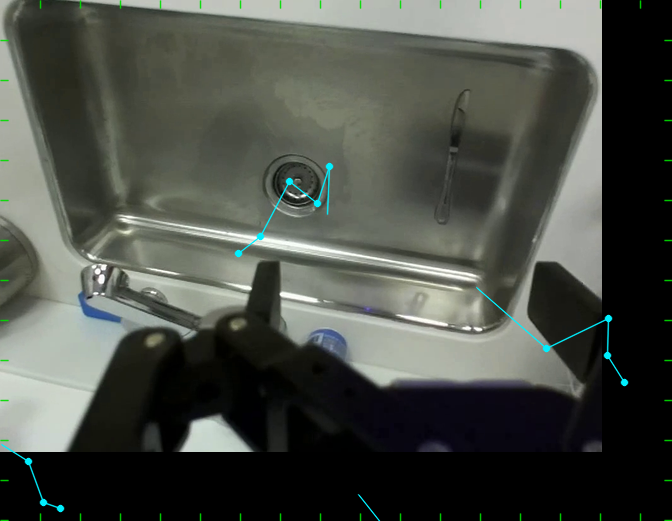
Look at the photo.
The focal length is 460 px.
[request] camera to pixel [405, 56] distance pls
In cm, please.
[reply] 63.9 cm
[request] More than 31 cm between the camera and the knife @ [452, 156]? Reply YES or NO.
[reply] YES
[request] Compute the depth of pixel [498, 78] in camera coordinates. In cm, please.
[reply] 62.4 cm
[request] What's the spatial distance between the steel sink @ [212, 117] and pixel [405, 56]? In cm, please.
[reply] 31.7 cm
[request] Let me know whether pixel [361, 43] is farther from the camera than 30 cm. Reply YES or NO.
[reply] YES
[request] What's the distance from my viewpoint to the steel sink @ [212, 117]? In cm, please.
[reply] 75.8 cm
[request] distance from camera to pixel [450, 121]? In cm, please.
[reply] 66.9 cm
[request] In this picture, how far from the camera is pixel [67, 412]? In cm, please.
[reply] 69.3 cm
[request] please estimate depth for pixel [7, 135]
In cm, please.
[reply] 70.6 cm
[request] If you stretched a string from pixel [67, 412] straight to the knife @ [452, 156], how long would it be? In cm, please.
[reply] 68.4 cm
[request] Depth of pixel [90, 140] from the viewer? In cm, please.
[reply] 79.3 cm
